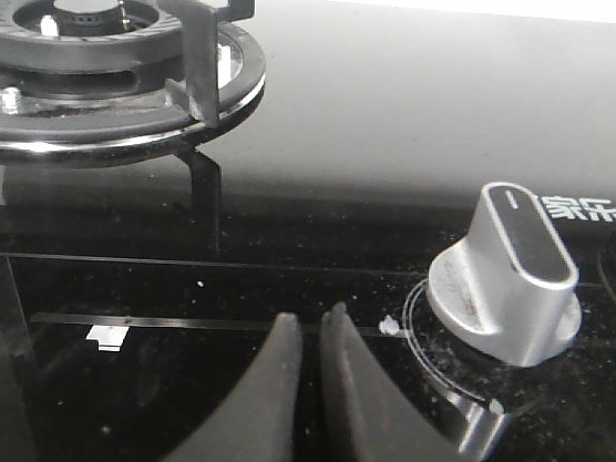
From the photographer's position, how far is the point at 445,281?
159 millimetres

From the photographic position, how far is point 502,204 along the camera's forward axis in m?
0.152

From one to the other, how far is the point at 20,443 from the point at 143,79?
0.182m

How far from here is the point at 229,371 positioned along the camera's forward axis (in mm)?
150

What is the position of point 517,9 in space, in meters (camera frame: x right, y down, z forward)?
(0.214, -0.226, 0.542)

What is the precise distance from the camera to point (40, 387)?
14.3 centimetres

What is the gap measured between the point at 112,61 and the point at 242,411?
225mm

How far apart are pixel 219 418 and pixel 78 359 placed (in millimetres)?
99

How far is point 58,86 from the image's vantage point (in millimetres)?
254

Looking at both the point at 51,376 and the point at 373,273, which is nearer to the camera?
the point at 51,376

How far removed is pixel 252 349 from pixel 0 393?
0.208 feet

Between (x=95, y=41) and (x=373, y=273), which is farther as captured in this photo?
(x=95, y=41)

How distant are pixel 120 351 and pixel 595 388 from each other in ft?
0.435

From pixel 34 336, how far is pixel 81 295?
1.8 cm

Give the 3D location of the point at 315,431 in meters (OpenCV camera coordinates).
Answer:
(0.001, 0.031, 0.087)

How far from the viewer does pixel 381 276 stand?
0.184m

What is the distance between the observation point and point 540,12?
543 millimetres

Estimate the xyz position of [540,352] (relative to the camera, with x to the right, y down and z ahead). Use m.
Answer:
(0.060, 0.031, 0.142)

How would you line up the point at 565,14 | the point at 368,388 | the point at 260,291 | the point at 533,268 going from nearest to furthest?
the point at 368,388 → the point at 533,268 → the point at 260,291 → the point at 565,14

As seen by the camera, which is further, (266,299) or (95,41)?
(95,41)

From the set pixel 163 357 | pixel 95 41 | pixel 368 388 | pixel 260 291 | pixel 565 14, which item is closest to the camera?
pixel 368 388

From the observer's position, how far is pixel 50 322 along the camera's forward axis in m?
0.160

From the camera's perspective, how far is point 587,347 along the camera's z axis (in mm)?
167
